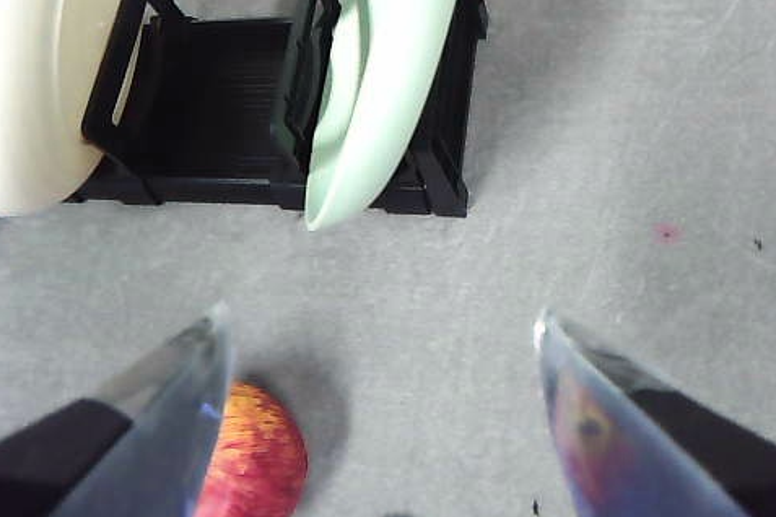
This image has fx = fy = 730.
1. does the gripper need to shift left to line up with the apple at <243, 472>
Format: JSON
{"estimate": true}
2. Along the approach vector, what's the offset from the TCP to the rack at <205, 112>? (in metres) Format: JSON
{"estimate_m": 0.303}
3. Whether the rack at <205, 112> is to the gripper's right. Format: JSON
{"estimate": false}
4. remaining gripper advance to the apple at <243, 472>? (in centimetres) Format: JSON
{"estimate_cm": 10.9}
